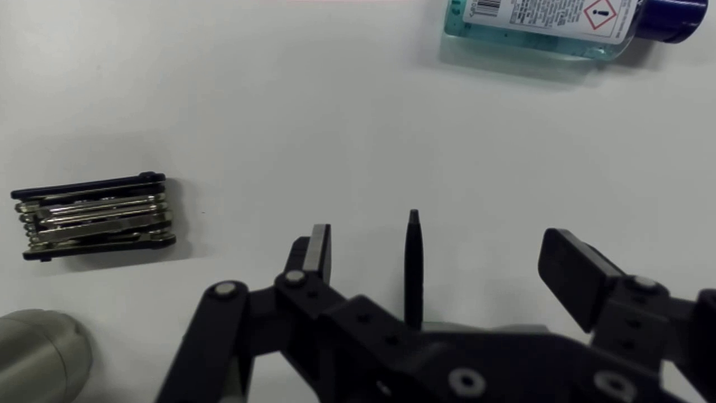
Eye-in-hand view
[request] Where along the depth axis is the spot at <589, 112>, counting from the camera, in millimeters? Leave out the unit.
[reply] 212
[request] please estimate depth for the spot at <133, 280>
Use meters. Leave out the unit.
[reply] 0.248
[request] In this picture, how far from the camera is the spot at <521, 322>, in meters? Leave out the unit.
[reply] 0.228
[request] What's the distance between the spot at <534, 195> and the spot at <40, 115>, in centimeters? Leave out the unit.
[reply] 30.6
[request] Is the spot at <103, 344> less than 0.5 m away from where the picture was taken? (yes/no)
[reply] yes
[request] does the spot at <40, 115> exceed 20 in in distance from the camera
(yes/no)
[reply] no
